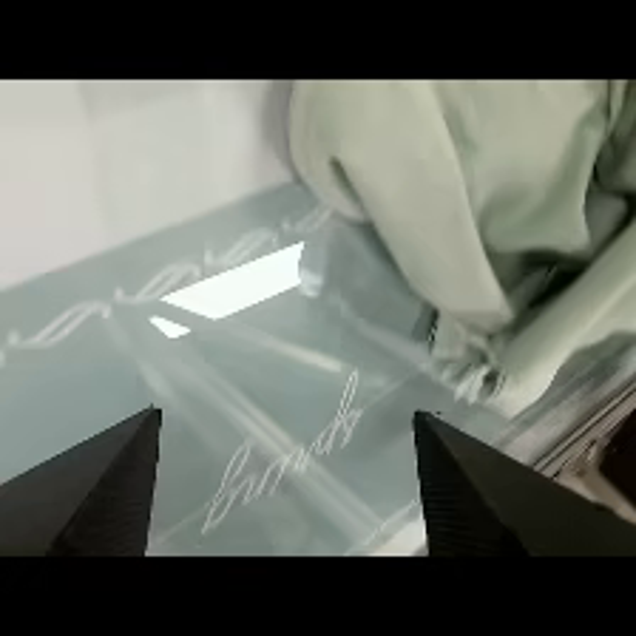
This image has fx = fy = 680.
<question>Say the depth of point (225, 185).</question>
<answer>Looks like 9.2 inches.</answer>
<question>Say the depth of point (58, 495).</question>
<answer>Looks like 3.3 inches.</answer>
<question>Say the depth of point (248, 475).</question>
<answer>Looks like 12.0 inches.</answer>
